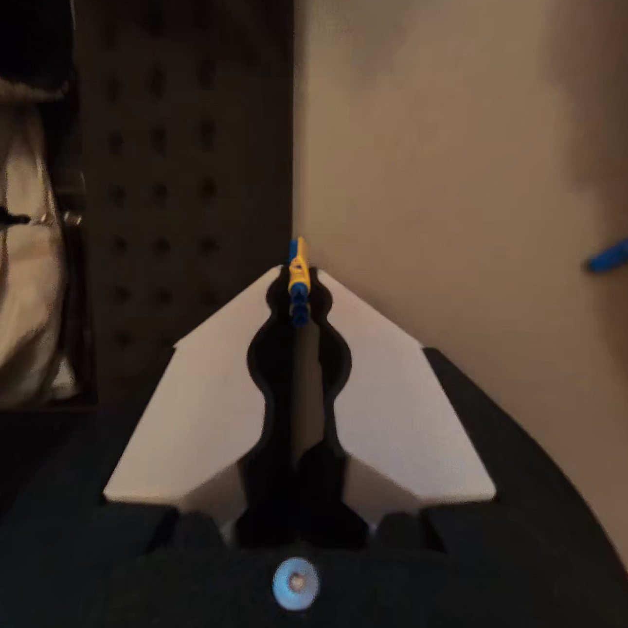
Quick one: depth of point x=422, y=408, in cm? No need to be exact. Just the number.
8
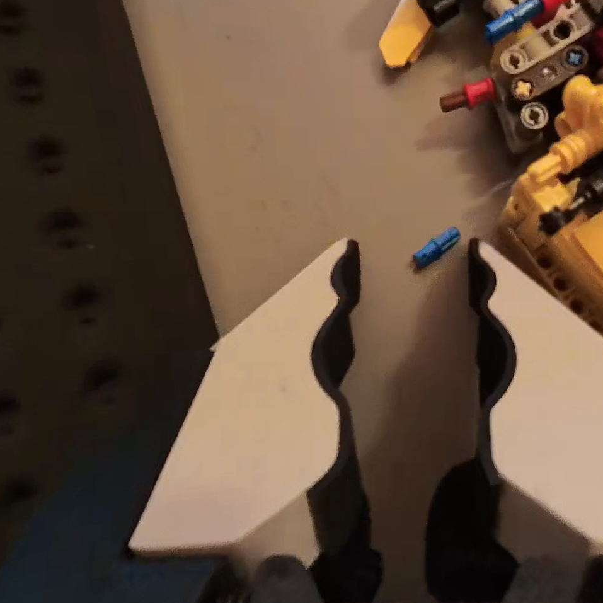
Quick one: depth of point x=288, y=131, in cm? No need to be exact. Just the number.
17
